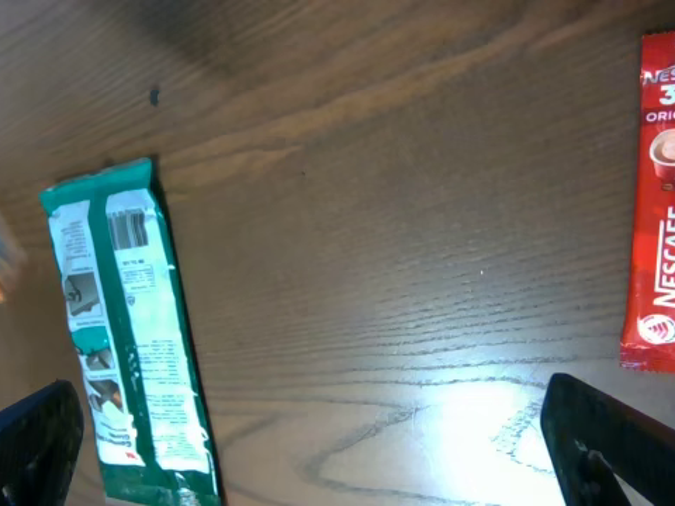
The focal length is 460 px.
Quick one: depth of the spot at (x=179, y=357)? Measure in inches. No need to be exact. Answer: 14
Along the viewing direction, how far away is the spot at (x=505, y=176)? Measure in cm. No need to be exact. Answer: 25
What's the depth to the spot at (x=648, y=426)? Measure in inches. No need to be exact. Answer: 3
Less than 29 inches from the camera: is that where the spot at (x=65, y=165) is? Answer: Yes.
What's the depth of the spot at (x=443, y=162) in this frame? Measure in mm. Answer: 264
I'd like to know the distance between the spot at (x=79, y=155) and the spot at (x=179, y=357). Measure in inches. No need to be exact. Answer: 8
